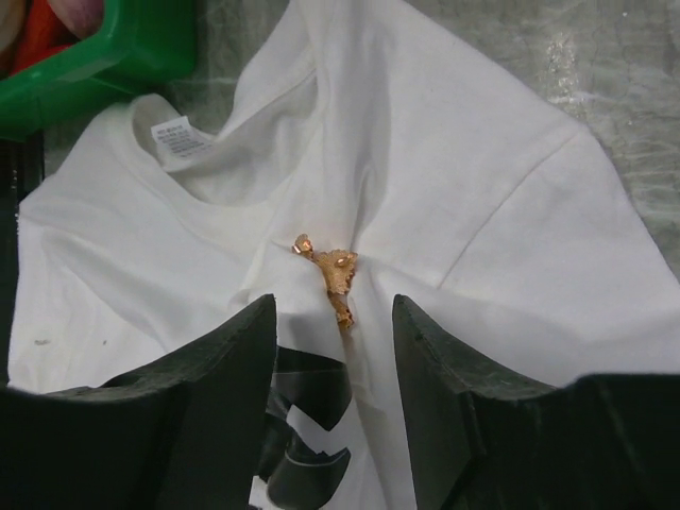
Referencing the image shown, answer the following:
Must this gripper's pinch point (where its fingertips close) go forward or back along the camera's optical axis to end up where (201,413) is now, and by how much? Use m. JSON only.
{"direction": "back", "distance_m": 0.074}

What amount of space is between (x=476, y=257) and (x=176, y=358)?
0.124 metres

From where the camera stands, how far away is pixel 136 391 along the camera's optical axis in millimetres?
67

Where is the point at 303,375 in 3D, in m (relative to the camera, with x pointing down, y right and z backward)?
(0.045, -0.017, -0.154)

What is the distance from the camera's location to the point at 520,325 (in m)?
0.165

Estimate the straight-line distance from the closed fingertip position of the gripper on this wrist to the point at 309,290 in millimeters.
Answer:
22

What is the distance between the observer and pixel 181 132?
0.649 feet

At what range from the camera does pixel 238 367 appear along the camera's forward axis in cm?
9.8

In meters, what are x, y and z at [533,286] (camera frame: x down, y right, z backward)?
(0.013, 0.074, -0.165)

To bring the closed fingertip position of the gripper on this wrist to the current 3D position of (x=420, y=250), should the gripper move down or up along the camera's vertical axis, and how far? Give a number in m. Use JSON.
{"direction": "up", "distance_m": 0.020}

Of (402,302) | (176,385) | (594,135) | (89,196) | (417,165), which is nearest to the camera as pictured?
(176,385)

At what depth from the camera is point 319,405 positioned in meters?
0.152

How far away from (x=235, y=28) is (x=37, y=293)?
244mm

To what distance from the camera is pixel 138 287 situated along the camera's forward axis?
264 millimetres

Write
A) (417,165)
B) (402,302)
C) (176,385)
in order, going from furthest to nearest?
1. (417,165)
2. (402,302)
3. (176,385)

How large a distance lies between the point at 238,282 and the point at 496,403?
202mm

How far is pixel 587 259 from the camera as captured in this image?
15.8 centimetres

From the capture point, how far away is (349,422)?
0.160 metres

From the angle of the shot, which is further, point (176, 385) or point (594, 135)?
point (594, 135)

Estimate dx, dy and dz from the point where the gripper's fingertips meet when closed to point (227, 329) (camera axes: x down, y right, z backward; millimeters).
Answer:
(1, -26, 41)

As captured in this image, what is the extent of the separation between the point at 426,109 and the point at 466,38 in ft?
0.114

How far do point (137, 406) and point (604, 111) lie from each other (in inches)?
6.99

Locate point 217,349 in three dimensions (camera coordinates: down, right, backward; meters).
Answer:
(0.022, -0.030, -0.094)

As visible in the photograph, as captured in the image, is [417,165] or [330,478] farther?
[417,165]

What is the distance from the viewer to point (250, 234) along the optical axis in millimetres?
226

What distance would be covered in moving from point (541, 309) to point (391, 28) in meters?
0.142

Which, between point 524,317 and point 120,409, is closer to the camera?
point 120,409
